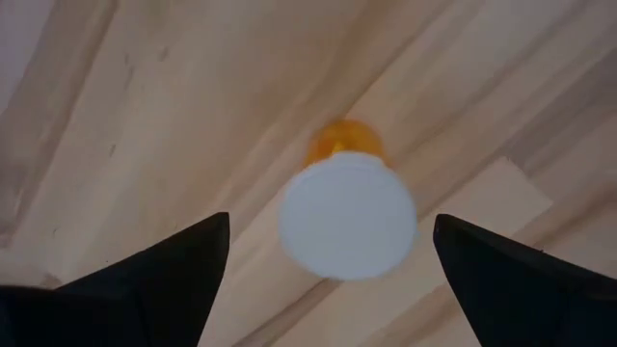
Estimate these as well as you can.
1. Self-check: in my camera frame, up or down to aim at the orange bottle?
up
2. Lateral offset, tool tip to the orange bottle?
0.2 centimeters right
